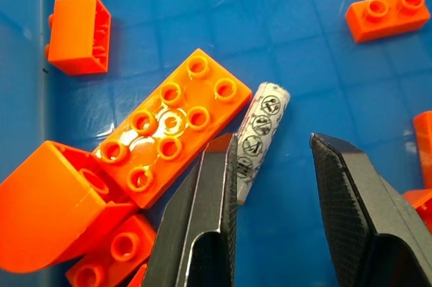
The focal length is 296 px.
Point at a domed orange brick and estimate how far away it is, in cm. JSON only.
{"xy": [41, 206], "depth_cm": 8.8}
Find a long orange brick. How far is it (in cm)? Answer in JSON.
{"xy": [175, 128], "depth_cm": 11.9}
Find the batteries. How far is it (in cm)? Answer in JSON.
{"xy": [259, 134], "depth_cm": 11.8}
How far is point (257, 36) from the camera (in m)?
0.15
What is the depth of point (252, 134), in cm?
11.8
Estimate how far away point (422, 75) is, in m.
0.14
